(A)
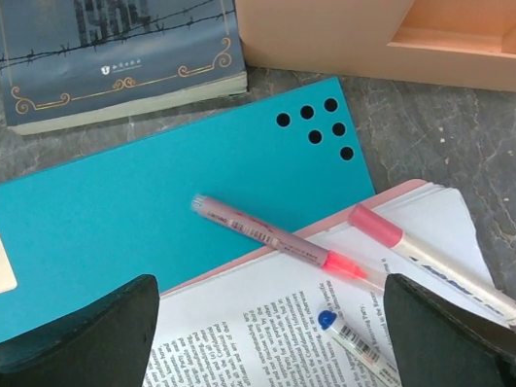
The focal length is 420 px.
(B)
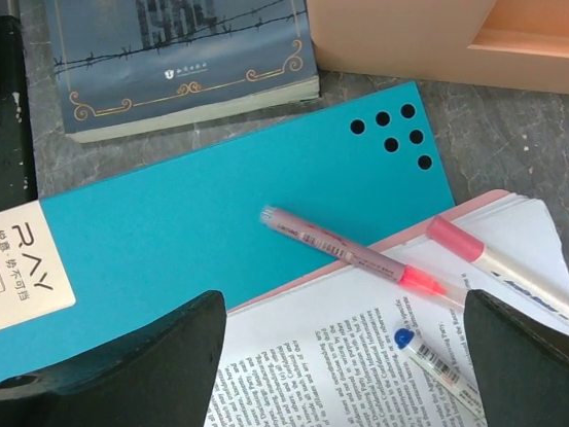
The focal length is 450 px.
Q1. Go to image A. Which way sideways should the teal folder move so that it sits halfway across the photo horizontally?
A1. right

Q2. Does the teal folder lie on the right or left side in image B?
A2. left

